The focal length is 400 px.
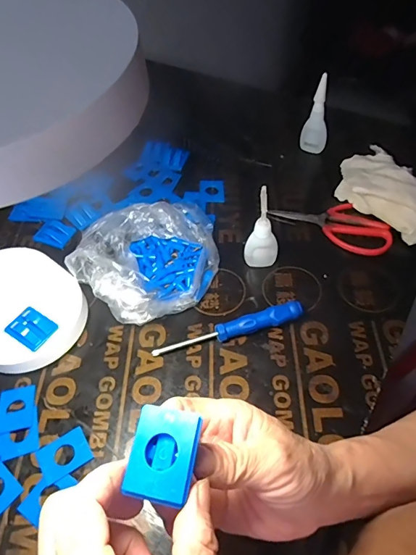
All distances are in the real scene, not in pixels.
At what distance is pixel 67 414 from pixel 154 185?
31.9cm

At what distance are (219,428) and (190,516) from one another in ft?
0.218

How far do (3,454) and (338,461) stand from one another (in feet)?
0.912

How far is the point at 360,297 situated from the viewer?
0.433 metres

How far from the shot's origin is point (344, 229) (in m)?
0.481

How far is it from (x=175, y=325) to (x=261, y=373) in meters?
0.103

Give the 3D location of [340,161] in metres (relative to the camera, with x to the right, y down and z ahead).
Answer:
(0.179, -0.156, 0.545)

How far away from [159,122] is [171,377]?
41.6 cm

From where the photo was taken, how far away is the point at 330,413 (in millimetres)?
361

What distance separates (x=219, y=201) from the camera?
0.531 m

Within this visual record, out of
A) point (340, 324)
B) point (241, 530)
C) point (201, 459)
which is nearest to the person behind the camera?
point (201, 459)

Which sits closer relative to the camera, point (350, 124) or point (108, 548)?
point (108, 548)

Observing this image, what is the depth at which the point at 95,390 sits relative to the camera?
1.257 feet

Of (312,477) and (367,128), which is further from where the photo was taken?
(367,128)

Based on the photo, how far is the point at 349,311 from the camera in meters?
0.423

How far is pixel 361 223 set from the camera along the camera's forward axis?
19.04 inches

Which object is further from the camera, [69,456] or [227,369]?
[227,369]

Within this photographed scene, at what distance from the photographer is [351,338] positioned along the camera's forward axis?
404mm

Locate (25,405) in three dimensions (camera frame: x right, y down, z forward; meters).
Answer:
(-0.170, 0.119, 0.376)

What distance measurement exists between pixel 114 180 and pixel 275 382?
0.354m

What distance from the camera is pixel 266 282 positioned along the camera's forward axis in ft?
1.467

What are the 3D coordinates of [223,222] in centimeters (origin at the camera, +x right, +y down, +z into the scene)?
(2.0, -7.0, 50.8)

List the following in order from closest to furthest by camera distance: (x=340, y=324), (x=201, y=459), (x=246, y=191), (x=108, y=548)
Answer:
(x=108, y=548), (x=201, y=459), (x=340, y=324), (x=246, y=191)
